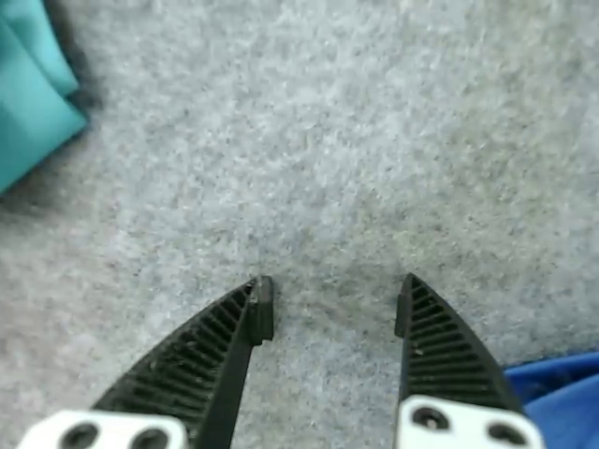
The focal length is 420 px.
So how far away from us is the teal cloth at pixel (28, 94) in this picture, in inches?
4 in
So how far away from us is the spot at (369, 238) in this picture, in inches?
5 in
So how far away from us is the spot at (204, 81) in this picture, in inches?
4 in
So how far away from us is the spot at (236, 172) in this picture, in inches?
5 in
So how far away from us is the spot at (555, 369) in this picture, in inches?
5 in
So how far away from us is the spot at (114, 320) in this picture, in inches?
5 in
